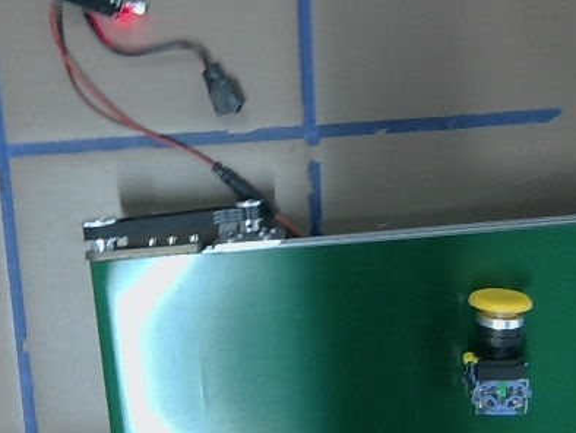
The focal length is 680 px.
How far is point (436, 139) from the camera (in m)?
0.510
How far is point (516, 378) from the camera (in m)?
0.433
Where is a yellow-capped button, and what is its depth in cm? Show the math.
Pixel: (493, 302)
Edges: (468, 302), (531, 302)
Size in pixels = 531 − 468 = 63 px
Physical size ≈ 3.9 cm
Distance from the camera = focal length × physical size / size in pixels = 680 × 3.9 / 63 = 42.1 cm
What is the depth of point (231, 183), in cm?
51.6
